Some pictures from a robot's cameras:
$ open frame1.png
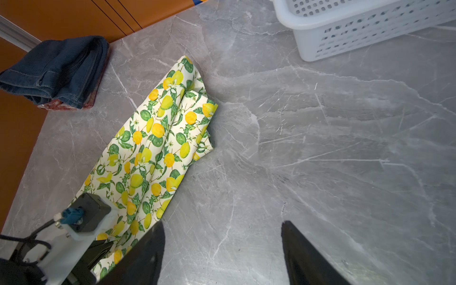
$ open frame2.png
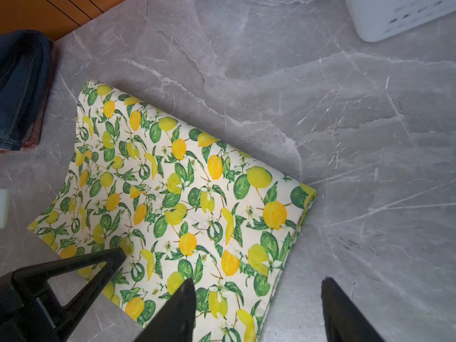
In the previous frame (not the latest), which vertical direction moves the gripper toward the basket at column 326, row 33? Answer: up
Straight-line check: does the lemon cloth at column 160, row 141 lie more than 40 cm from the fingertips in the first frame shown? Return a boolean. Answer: false
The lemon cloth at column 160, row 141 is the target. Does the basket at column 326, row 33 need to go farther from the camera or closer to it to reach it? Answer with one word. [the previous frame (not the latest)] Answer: farther
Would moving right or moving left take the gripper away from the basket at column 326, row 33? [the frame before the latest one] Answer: left
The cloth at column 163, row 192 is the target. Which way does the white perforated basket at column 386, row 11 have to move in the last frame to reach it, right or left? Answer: left
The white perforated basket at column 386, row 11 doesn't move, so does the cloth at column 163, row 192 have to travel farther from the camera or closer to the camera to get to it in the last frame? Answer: closer
